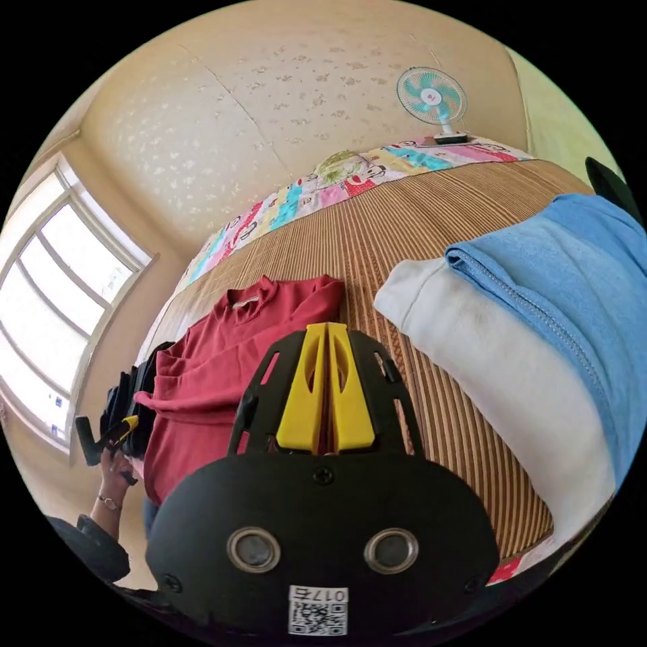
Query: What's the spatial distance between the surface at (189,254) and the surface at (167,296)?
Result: Roughly 55.7cm.
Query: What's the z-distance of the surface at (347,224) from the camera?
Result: Roughly 49.5cm.
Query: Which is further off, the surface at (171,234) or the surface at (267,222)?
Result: The surface at (171,234).
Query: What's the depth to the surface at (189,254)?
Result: Roughly 171.0cm.
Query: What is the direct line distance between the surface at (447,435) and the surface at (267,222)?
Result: Roughly 106.3cm.
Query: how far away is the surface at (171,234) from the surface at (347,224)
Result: Roughly 208.9cm.
